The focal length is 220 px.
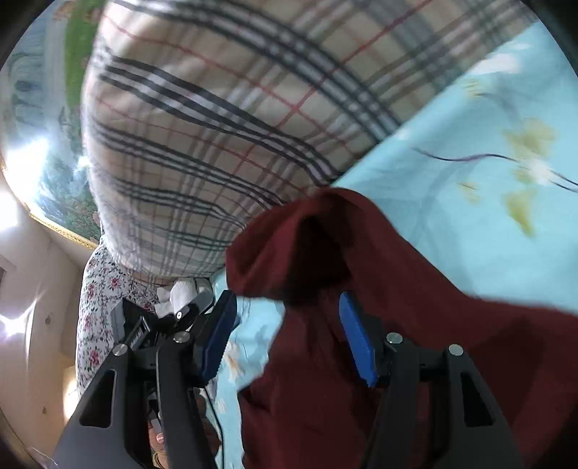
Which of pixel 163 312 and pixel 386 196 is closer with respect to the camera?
pixel 386 196

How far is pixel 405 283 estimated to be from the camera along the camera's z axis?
13.4cm

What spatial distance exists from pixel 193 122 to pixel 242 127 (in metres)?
0.045

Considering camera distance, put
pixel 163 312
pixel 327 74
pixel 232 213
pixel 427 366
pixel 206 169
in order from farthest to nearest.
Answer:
1. pixel 163 312
2. pixel 232 213
3. pixel 206 169
4. pixel 327 74
5. pixel 427 366

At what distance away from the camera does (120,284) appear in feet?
1.852

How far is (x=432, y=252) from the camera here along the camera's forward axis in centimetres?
13.9

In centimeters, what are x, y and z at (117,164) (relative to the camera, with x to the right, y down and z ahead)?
(-20.3, -8.8, 19.8)

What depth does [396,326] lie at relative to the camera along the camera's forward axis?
0.461 ft

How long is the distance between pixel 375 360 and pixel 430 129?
0.158 m

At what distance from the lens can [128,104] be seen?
0.138 metres

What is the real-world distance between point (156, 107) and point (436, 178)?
237 millimetres

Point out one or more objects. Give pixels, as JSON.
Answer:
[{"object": "thin black cable", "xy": [216, 416]}]

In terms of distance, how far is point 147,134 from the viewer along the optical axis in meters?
0.169

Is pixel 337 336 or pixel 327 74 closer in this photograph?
pixel 327 74

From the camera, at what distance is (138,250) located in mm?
390

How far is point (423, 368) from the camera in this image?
6.1 centimetres

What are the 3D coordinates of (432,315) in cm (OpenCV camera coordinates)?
(9.8, 5.2, 11.9)

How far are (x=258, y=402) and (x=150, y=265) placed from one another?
1.225 feet
